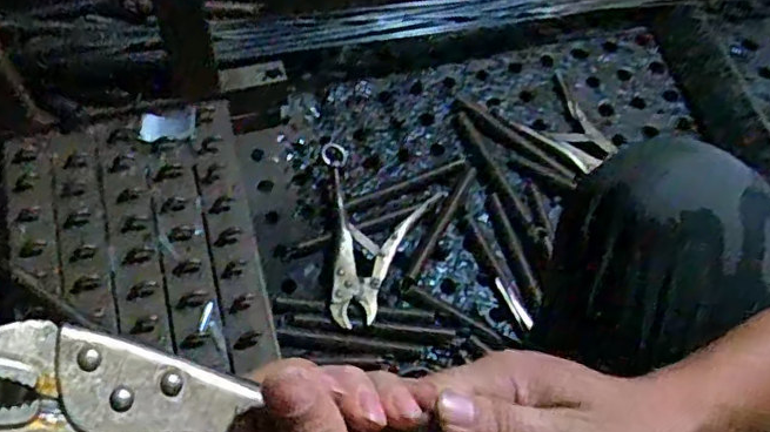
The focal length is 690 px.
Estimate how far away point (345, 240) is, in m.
0.893
